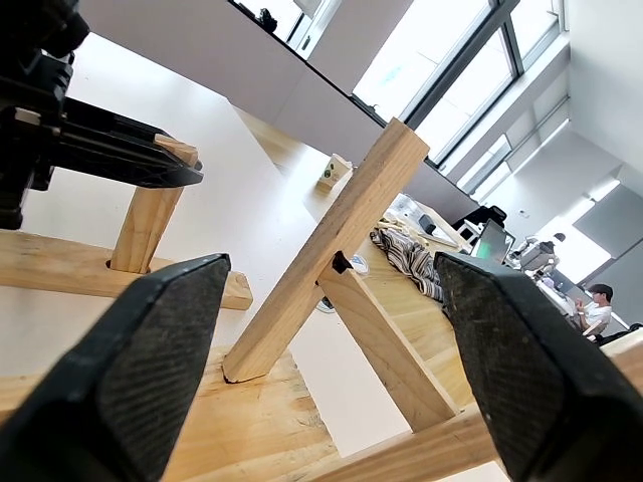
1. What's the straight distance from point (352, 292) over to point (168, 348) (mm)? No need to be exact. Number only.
134
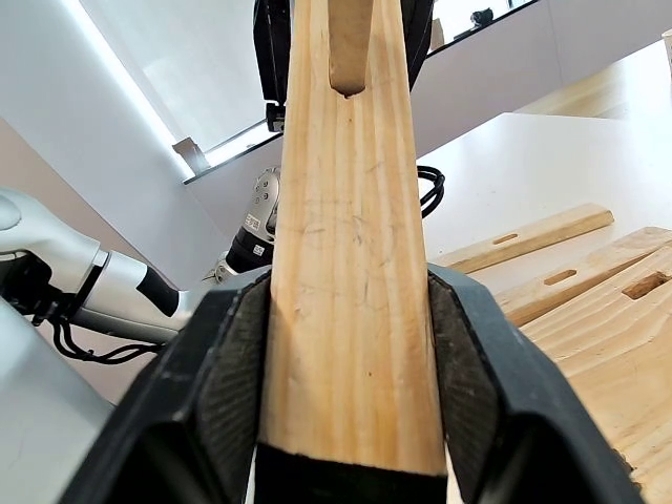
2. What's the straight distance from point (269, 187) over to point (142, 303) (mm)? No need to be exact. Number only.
195
